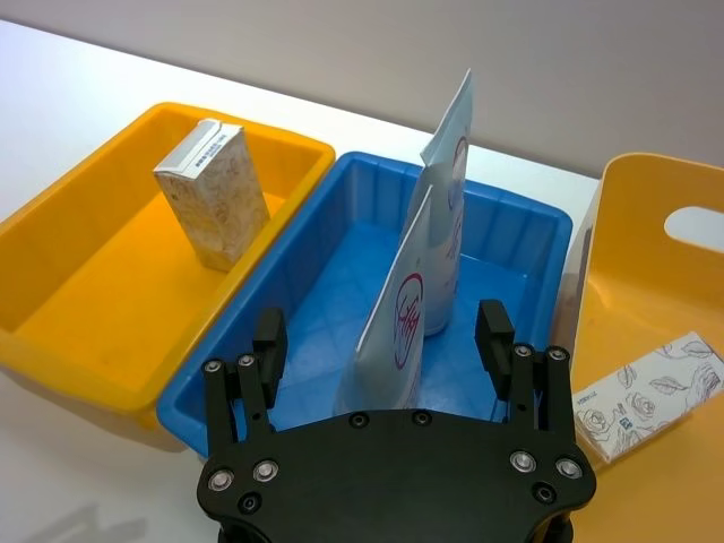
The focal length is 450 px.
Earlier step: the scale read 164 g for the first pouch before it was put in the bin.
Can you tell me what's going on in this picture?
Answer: A black two-fingered gripper hovers over a bin holding two upright pale pouches with red logos, while bins on either side each hold a patterned box.
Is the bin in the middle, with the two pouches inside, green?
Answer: Blue
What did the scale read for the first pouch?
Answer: 164 g
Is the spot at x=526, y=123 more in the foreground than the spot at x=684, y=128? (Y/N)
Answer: N.
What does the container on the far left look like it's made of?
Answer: Plastic
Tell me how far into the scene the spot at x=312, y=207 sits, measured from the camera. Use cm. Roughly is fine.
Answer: Approximately 30 cm.
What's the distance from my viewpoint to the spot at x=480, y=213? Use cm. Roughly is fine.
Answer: Approximately 32 cm.
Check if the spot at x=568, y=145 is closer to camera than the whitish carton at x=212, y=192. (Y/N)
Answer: N.
